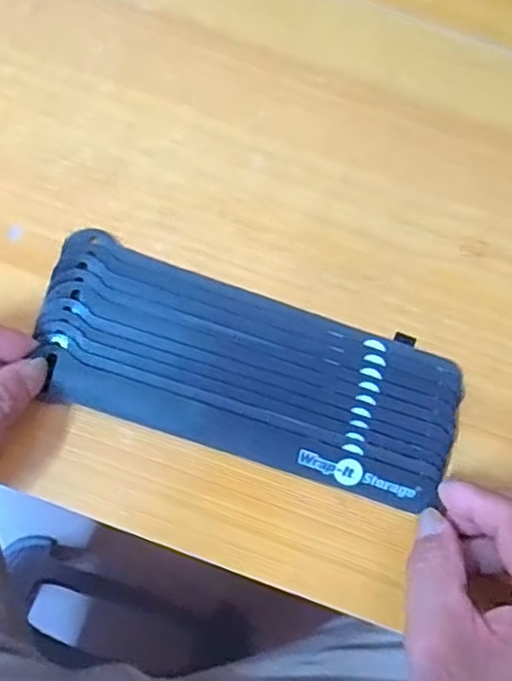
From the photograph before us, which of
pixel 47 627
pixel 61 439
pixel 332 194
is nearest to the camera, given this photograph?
pixel 61 439

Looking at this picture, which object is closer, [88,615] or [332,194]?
[332,194]

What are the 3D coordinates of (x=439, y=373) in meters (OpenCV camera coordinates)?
(0.088, 0.016, 0.311)

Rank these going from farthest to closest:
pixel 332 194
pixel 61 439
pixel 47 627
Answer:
pixel 47 627
pixel 332 194
pixel 61 439

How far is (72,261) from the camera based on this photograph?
1.017 feet

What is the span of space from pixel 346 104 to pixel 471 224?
0.092 meters

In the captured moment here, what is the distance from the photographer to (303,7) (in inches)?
13.51

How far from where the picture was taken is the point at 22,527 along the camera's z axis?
751 mm

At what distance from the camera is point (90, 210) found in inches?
12.71

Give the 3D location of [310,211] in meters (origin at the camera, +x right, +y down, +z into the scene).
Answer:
(0.028, -0.067, 0.331)

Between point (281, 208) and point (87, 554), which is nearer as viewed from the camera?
point (281, 208)

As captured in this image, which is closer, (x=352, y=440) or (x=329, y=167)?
(x=352, y=440)

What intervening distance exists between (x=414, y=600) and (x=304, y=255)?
0.166 metres

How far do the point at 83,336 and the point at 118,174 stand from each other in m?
0.089

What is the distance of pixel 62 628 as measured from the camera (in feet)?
2.516

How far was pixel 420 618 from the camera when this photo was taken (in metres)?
0.255

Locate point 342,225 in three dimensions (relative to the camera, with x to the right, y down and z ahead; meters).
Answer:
(0.045, -0.059, 0.331)

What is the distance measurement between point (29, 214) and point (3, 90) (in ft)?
0.234

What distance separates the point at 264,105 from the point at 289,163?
35 mm

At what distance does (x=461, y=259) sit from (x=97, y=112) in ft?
0.673

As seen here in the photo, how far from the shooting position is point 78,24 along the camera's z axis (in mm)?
347

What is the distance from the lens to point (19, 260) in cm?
31.4

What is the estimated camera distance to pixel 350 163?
0.338 meters
